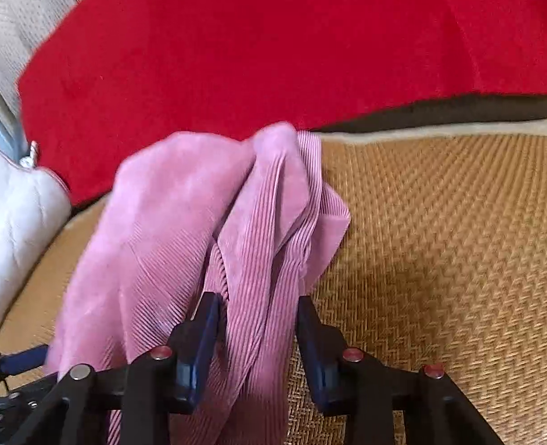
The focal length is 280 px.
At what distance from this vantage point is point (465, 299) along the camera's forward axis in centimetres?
13.4

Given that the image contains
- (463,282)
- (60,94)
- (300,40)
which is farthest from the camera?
(60,94)

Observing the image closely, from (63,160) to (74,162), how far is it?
59 millimetres

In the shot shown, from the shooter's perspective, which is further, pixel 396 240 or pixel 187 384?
pixel 396 240

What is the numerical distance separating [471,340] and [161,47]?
0.587m

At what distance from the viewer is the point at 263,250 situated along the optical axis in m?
0.118

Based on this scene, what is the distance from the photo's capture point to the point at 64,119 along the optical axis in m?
0.536

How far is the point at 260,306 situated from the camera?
10.6cm

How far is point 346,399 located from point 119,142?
1.983 ft

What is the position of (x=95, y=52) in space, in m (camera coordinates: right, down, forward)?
(-0.402, -0.398, 0.450)

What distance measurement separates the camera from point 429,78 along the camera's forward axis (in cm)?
30.1

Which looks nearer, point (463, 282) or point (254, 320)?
point (254, 320)

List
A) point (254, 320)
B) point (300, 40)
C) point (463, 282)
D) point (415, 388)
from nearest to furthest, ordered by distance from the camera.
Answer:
1. point (415, 388)
2. point (254, 320)
3. point (463, 282)
4. point (300, 40)

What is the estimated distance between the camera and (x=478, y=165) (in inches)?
7.89

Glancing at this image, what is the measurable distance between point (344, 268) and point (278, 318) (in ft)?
0.299

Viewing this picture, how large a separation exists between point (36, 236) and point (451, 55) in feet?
2.673

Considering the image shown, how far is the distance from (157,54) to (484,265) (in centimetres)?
56.7

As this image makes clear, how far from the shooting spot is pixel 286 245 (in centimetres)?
12.8

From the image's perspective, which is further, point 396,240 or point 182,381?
point 396,240

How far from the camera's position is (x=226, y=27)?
0.365m

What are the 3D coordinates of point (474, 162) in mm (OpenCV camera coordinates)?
(191, -56, 205)

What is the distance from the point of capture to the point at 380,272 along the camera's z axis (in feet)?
0.566

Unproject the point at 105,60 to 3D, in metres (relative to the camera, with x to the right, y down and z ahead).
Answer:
(-0.364, -0.364, 0.450)
